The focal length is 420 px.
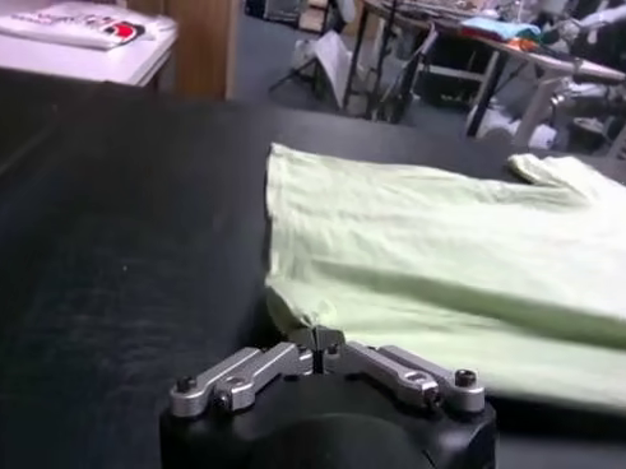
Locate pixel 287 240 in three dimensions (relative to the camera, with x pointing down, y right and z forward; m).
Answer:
(0.005, -0.020, 0.327)

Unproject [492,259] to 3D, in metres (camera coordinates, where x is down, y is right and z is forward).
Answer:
(0.021, 0.152, 0.359)

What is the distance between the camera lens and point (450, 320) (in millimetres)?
296

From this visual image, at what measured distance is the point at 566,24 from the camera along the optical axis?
2.34 m

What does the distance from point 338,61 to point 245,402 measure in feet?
11.14

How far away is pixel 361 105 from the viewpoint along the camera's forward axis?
131.18 inches

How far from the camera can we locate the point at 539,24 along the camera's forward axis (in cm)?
253.6

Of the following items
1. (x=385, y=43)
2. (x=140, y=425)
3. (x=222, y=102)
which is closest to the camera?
(x=140, y=425)

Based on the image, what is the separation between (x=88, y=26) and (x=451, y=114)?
132.31 inches

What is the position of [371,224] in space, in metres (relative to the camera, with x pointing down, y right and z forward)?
(-0.008, 0.051, 0.372)

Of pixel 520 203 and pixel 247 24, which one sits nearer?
pixel 520 203

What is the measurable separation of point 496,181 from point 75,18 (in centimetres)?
79.3

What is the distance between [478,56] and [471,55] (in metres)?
0.07

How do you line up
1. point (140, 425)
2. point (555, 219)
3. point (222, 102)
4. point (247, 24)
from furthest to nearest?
1. point (247, 24)
2. point (222, 102)
3. point (555, 219)
4. point (140, 425)

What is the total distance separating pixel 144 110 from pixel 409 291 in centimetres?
39.2

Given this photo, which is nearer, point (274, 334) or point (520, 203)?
point (274, 334)

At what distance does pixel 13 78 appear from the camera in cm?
51.0

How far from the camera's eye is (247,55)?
13.305 feet

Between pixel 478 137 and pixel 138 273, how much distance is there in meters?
2.94

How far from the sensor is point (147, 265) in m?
0.29

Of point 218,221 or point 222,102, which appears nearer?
point 218,221

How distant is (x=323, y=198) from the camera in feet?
1.31

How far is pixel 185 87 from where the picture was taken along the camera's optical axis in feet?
3.65
